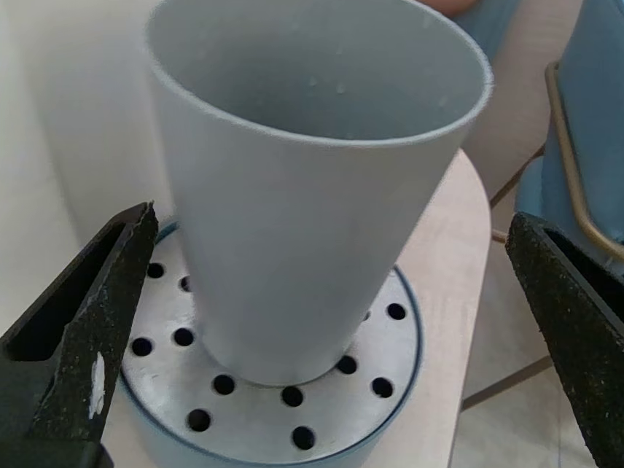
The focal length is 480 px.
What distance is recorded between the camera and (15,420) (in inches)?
2.54

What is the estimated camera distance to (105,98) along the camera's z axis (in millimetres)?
135

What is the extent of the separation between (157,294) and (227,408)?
2.08 inches

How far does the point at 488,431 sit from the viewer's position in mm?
1000

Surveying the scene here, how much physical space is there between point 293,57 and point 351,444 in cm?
12.3

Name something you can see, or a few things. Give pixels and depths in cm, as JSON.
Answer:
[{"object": "cup", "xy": [297, 211], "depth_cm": 9.4}]

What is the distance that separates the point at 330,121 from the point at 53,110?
0.262 ft

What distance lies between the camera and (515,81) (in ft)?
3.871

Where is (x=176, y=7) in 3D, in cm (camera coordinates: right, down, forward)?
(-3.1, -5.2, 10.8)

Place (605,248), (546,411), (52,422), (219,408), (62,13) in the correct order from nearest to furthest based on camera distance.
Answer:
(52,422) < (62,13) < (219,408) < (605,248) < (546,411)

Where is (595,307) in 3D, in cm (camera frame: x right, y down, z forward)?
(5.1, 1.3, 8.8)

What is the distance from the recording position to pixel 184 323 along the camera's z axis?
0.575 ft

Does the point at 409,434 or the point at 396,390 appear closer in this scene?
the point at 396,390

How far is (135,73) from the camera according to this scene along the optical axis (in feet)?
0.483

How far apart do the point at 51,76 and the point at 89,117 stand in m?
0.020

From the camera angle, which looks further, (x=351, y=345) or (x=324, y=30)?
(x=351, y=345)

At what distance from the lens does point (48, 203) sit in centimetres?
12.6

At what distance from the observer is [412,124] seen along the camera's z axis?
13.2 centimetres
